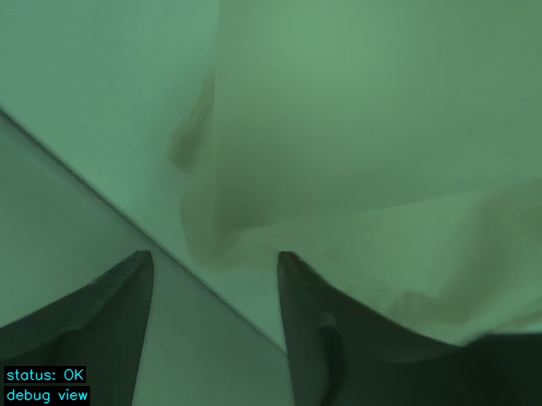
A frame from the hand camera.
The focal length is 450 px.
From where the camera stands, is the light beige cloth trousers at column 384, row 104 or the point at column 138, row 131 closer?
the light beige cloth trousers at column 384, row 104
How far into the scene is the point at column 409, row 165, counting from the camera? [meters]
0.217 metres
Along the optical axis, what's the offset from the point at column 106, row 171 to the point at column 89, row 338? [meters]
-0.187 metres
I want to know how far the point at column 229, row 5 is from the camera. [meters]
0.190 metres
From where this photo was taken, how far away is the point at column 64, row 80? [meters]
0.234 metres
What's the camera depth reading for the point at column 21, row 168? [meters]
0.314 metres
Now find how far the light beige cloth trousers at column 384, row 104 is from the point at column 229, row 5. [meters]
0.081 metres
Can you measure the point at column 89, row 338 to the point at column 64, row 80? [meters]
0.197 metres
